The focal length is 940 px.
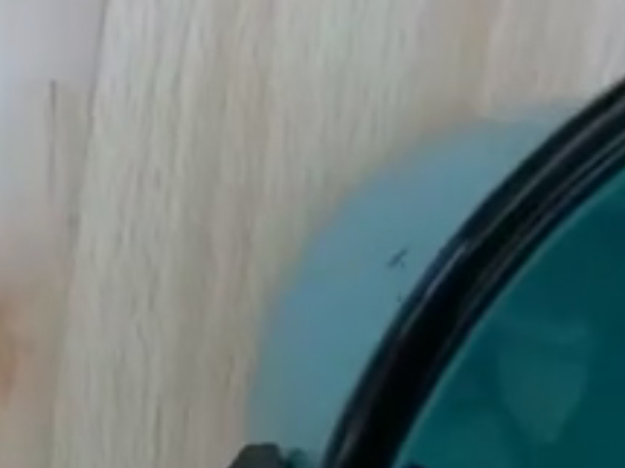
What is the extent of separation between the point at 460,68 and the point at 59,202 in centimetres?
9.3

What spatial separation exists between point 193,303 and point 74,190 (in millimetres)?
36

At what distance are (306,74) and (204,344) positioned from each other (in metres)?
0.06

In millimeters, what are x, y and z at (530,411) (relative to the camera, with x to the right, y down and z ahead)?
(39, 33, 174)

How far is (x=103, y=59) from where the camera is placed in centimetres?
20.1

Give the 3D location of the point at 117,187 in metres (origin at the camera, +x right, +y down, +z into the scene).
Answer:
(-0.043, -0.010, 0.203)

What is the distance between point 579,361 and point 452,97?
0.07 m

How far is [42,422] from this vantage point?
0.667ft

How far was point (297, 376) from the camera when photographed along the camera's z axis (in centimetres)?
21.1

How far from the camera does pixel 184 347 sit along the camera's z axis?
0.21m

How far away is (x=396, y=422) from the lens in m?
0.08

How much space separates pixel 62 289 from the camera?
0.664 ft

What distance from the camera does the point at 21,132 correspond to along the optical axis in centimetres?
19.9

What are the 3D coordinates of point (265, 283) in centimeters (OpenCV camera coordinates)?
(-1.1, 1.1, 21.1)

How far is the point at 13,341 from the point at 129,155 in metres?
0.05

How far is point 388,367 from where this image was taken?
0.252 ft

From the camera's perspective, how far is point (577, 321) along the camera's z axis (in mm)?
173

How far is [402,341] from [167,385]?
0.14m
